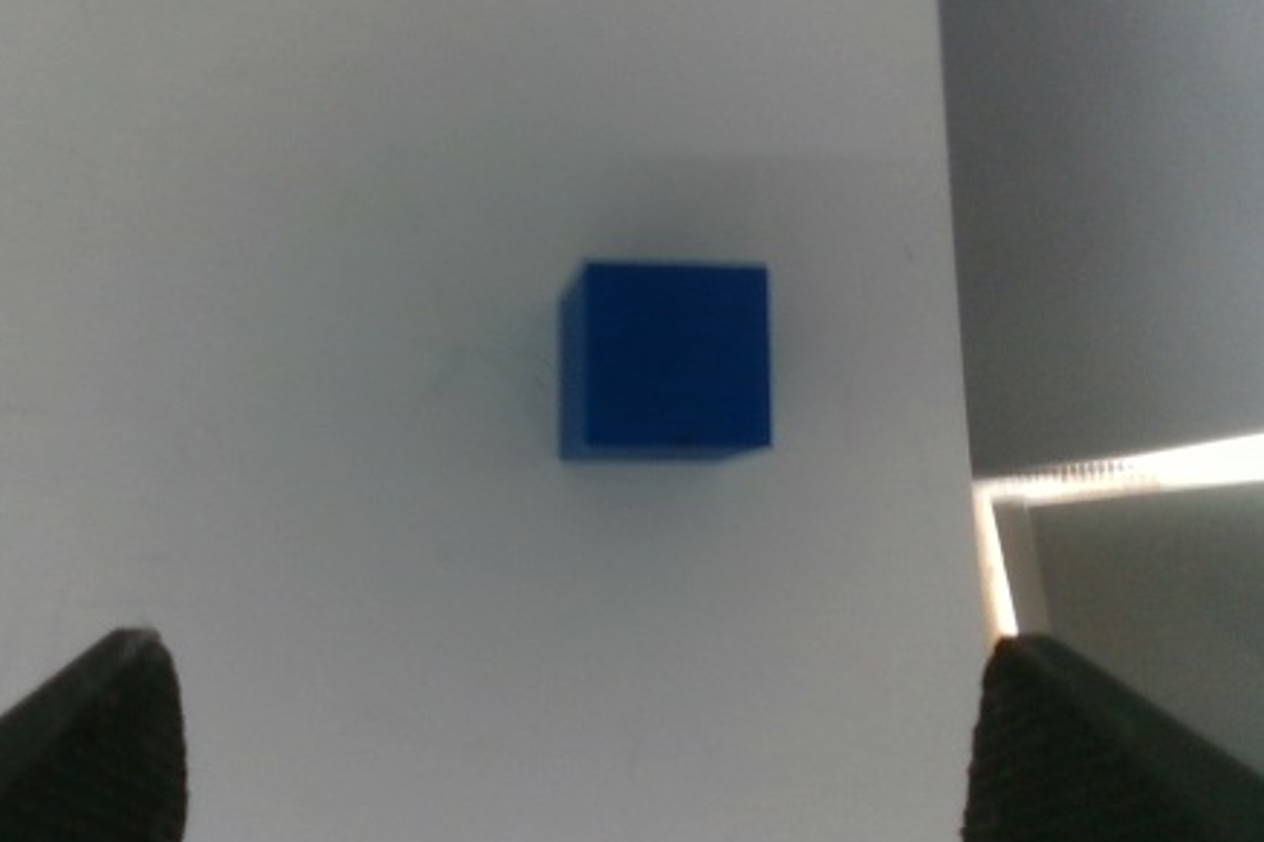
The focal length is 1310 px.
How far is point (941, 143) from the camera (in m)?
0.404
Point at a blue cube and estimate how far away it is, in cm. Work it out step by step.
Position in the image: (663, 357)
Endpoints: (665, 264), (665, 458)
Span in the image = 458 - 264 = 194 px
Actual span ≈ 5.0 cm
Distance = focal length × actual span / span in the image = 1310 × 5.0 / 194 = 33.8 cm
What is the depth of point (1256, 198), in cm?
47.5
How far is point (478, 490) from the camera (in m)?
0.376
